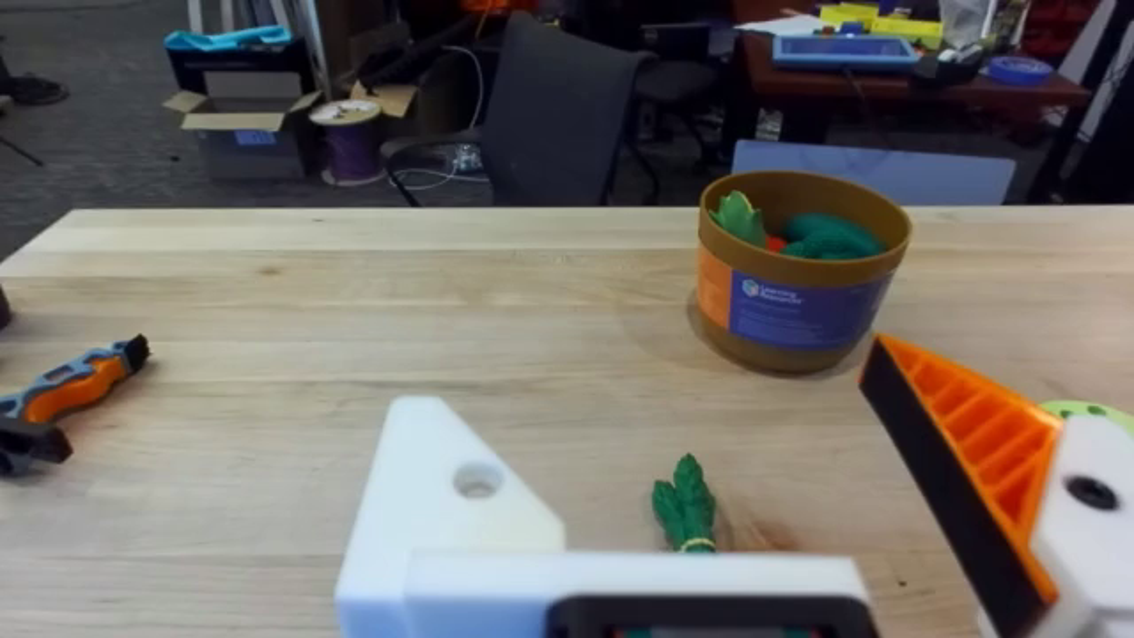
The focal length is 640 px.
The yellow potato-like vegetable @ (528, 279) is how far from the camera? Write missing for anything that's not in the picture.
missing

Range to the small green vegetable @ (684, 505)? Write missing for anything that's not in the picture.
~33.3 cm.

